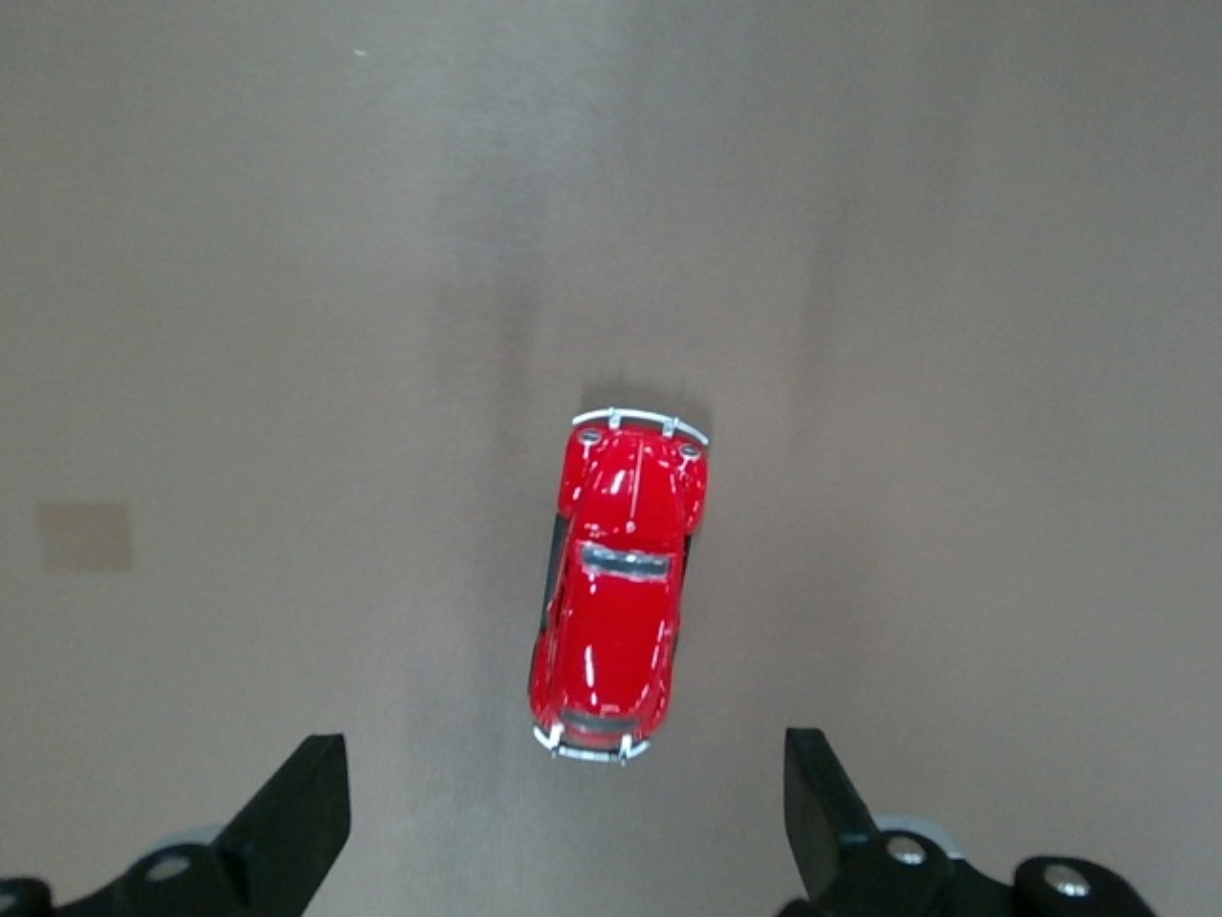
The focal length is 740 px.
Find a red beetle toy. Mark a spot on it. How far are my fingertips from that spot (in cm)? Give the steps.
Where the fingertips would meet: pixel (570, 746), depth ~ 16.4 cm
Red beetle toy: pixel (615, 587), depth ~ 21.9 cm
Ahead = object depth - fingertip depth = 21.9 - 16.4 = 5.5 cm
Right of the fingertips ~ 1.0 cm
Down from the fingertips ~ -2.7 cm
Total distance = sqrt(ahead**2 + right**2 + down**2) = sqrt(5.5**2 + 1.0**2 + (-2.7)**2) = 6.2 cm
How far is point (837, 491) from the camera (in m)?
0.249
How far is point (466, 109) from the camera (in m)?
0.224
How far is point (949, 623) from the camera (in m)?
0.259
